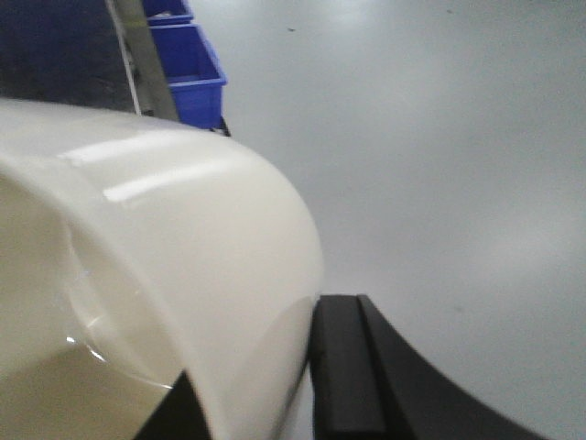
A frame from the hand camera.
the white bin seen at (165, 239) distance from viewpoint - 0.3 feet.
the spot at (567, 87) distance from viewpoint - 6.0 feet.
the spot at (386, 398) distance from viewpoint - 0.3 feet.
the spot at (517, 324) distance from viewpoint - 4.0 feet.
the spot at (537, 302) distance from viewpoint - 4.1 feet.
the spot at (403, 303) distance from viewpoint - 4.1 feet.
